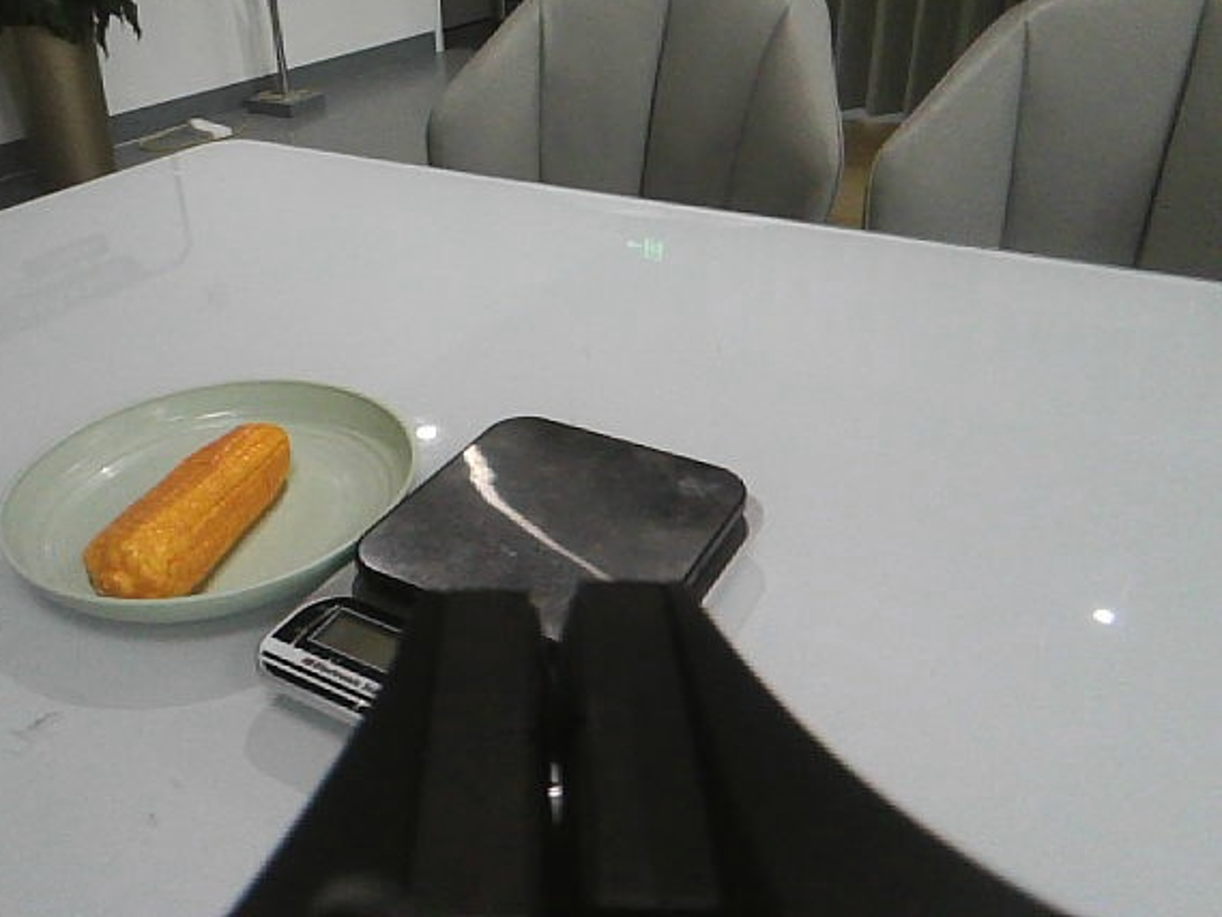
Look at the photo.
Side to side, the width of the corn at (175,535) is about four centimetres.
Between the corn at (175,535) and the plate at (351,445), the one that lies farther from the camera is the plate.
The segment joining the plate at (351,445) and the corn at (175,535) has a length of thirteen centimetres.
